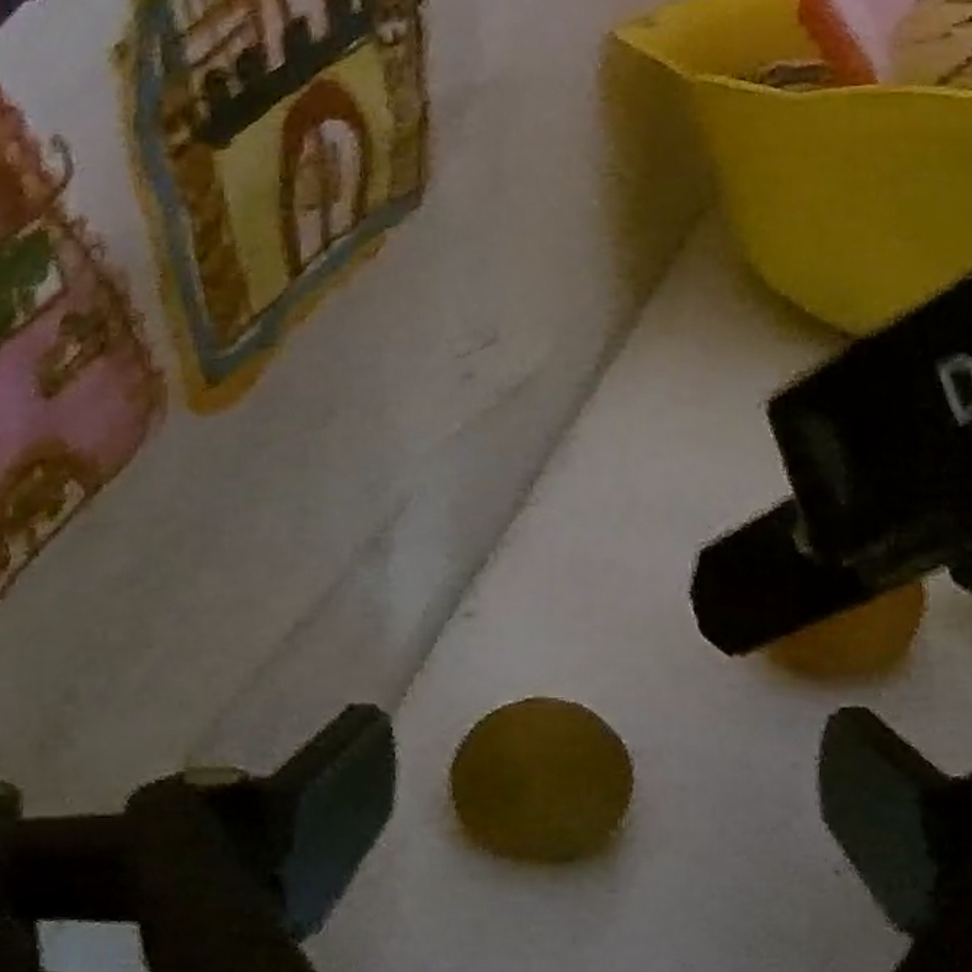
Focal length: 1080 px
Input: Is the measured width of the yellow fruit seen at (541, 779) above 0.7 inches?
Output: yep
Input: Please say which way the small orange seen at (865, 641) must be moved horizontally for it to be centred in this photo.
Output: left
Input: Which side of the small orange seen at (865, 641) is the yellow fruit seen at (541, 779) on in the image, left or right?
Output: left
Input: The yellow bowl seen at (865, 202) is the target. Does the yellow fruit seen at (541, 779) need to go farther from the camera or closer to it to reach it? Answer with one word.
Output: farther
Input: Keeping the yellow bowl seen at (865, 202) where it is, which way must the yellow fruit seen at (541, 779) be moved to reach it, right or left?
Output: right
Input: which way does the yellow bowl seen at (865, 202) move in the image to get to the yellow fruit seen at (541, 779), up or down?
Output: down
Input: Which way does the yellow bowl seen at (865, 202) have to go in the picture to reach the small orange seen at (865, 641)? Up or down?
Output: down
